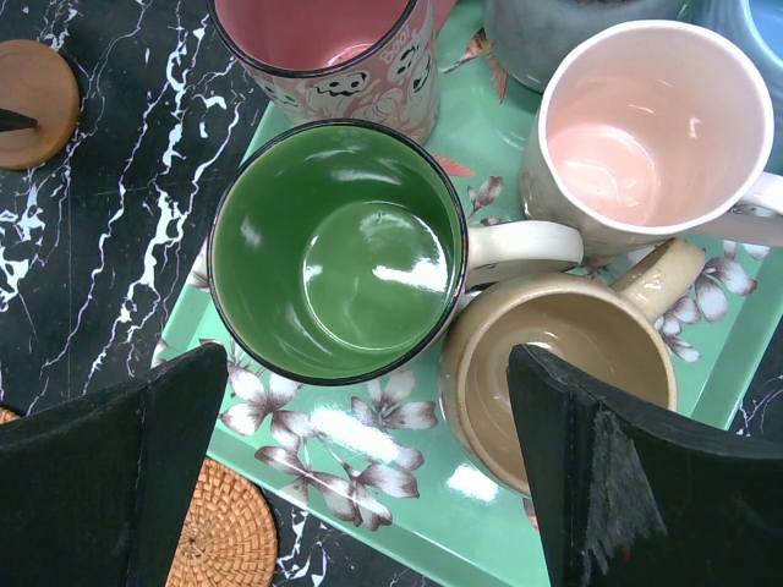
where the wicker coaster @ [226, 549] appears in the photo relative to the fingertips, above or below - below
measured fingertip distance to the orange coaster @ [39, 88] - 33.3 centimeters
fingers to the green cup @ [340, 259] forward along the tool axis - 11.3 centimeters
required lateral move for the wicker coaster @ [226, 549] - left
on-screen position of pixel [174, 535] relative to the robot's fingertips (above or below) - below
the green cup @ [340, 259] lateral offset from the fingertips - 2.0 centimeters to the left
